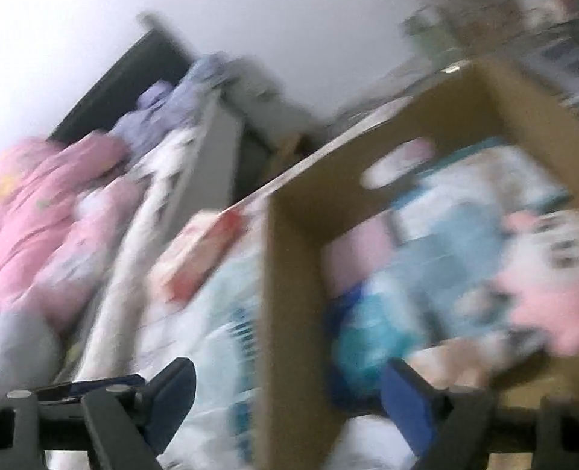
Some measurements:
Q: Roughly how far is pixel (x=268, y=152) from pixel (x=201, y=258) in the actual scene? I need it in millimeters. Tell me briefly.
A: The vector from pixel (x=268, y=152) to pixel (x=201, y=258) has a length of 1506 mm.
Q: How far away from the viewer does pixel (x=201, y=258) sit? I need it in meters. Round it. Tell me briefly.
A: The estimated depth of pixel (x=201, y=258) from the camera is 0.70 m.
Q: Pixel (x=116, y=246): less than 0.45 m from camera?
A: no
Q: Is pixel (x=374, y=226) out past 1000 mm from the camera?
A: no
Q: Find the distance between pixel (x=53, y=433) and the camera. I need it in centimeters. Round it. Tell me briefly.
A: The distance from the camera to pixel (x=53, y=433) is 7 cm.
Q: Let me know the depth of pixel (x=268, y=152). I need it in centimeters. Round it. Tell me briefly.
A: Pixel (x=268, y=152) sits 214 cm from the camera.
